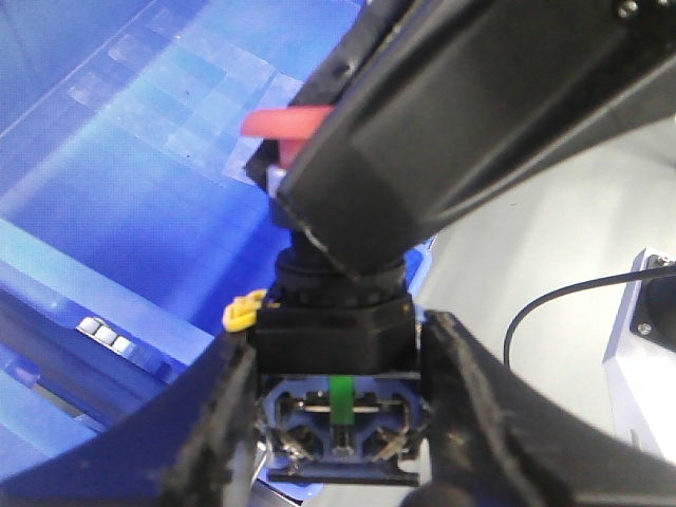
Camera distance of the surface at x=177, y=75, in cm? -> 48.2 cm
I want to know how far the surface at x=55, y=124 is from the camera. In cm, please. -> 43.4 cm
Of the surface at x=246, y=479 and the surface at x=120, y=79, which one is farther from the camera? -> the surface at x=120, y=79
Compute the depth of the surface at x=548, y=260 in camera coordinates. In cm, please. -> 141.2 cm
Any idea how far the surface at x=177, y=75 is from the surface at x=259, y=432, in cm? -> 43.5 cm
